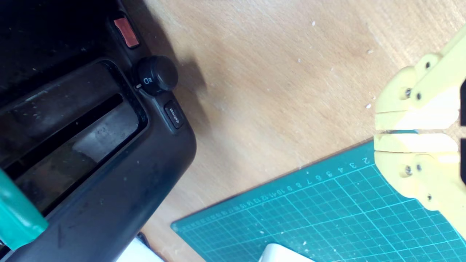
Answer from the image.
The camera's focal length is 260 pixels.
Operator: For my lab report, what is the width of the round black knob at (157, 72)? Answer in centimetres. Just the number.
Robot: 4.0
Operator: Let me know the depth of the round black knob at (157, 72). Answer in centimetres. Just the number.
Robot: 26.2
